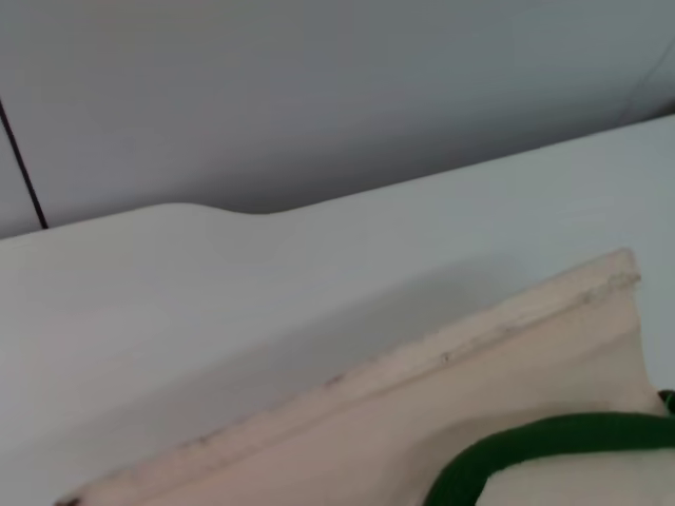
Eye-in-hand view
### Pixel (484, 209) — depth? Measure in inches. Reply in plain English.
The estimated depth of pixel (484, 209) from the camera is 15 inches.

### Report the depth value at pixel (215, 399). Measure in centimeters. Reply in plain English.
From where the picture was taken, pixel (215, 399) is about 30 centimeters away.

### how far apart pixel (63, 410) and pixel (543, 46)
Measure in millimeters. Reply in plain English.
Going straight from pixel (63, 410) to pixel (543, 46) covers 323 millimeters.

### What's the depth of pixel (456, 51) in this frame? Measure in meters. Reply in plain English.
The distance between the lens and pixel (456, 51) is 0.35 meters.

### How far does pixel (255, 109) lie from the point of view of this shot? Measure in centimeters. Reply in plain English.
In camera coordinates, pixel (255, 109) has a depth of 33 centimeters.

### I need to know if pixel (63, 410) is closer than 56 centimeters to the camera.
Yes.

